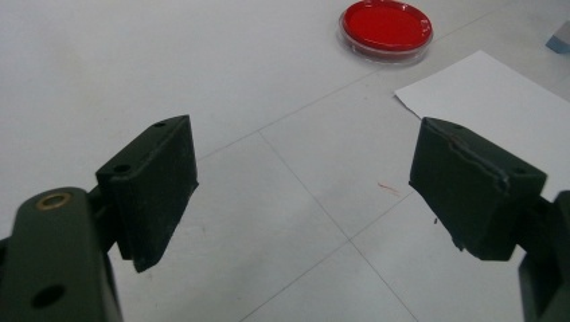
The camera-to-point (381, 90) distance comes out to 222 mm.
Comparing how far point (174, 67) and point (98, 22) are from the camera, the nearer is point (174, 67).
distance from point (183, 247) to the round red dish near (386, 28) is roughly 232 mm
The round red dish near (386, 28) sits 248 mm from the camera.
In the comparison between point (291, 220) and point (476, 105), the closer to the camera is point (291, 220).
